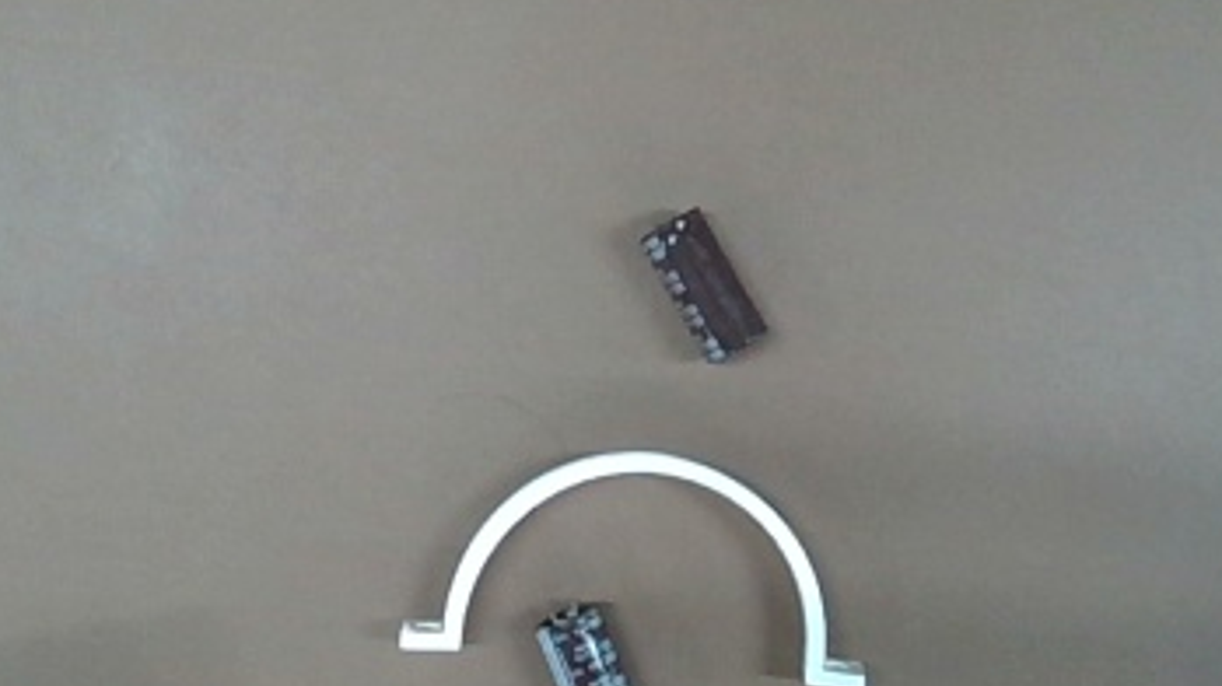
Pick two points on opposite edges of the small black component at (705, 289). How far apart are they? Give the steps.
Actual size ≈ 6.2 cm
Edges: (669, 225), (741, 353)
Size in the image = √((741 - 669)² + (353 - 225)²) = 147 px
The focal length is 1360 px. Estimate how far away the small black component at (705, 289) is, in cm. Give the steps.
Distance = focal length × actual size / size in the image = 1360 × 6.2 / 147 = 57.4 cm
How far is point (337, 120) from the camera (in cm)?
58.9
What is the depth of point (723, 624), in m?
0.60
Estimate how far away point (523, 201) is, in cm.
59.1
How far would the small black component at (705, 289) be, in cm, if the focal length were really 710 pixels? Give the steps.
Distance = focal length × actual size / size in the image = 710 × 6.2 / 147 = 29.9 cm
